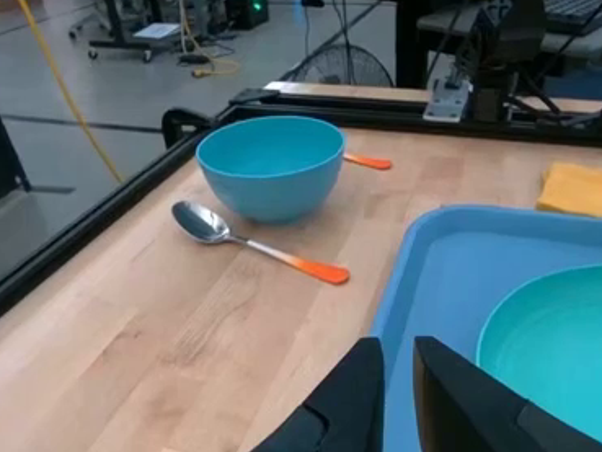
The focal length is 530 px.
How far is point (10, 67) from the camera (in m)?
4.269
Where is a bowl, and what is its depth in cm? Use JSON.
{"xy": [270, 157], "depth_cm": 60.5}
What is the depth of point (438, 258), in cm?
48.9
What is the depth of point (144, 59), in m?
4.299
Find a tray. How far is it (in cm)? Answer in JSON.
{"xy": [477, 248], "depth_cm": 49.9}
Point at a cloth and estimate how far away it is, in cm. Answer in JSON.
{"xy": [586, 191], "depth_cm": 56.6}
